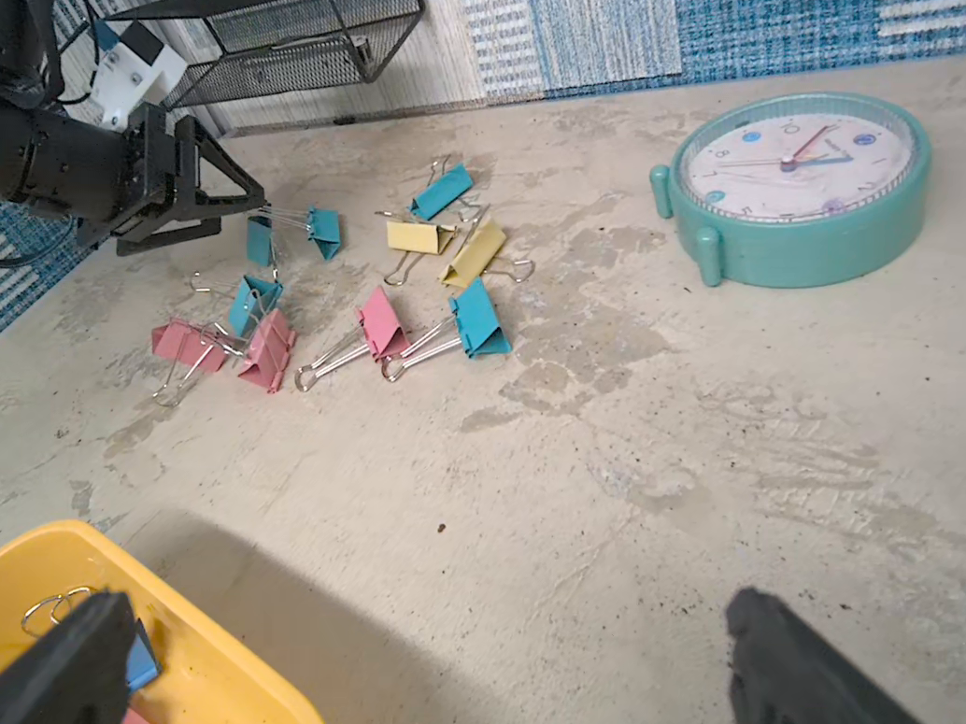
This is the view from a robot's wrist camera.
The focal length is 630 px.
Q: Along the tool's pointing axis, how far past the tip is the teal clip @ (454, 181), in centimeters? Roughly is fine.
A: 44 centimeters
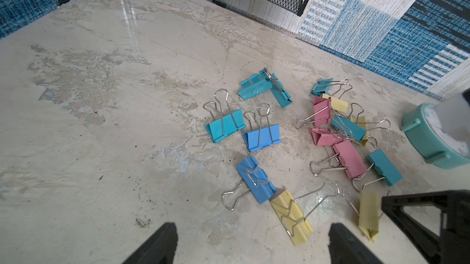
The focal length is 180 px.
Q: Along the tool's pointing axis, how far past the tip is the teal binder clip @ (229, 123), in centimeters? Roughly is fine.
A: 16 centimeters
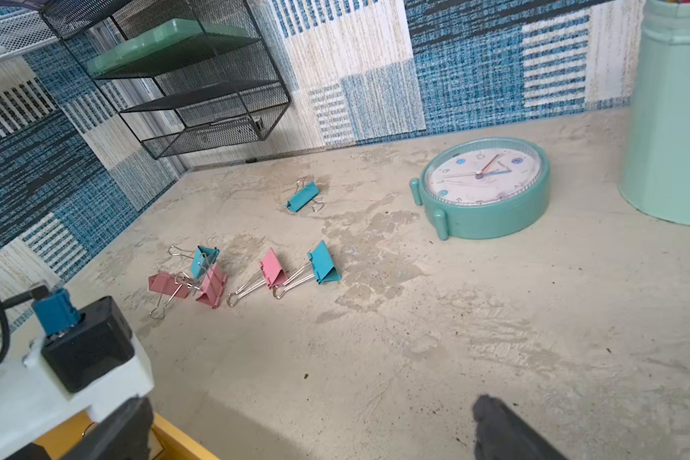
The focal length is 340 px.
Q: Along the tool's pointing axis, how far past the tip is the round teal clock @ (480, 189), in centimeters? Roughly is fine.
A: 27 centimeters
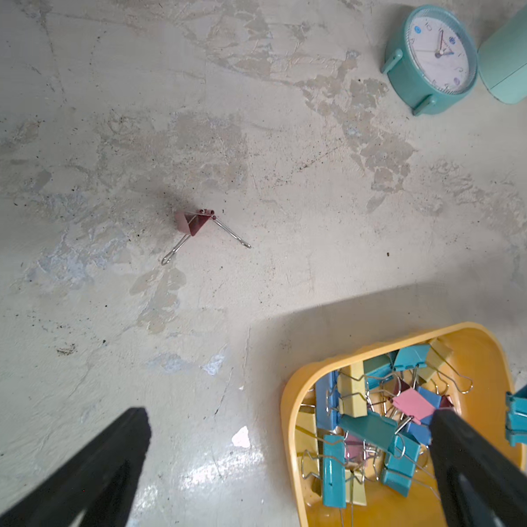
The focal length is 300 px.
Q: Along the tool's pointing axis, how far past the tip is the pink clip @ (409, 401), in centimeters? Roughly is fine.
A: 15 centimeters
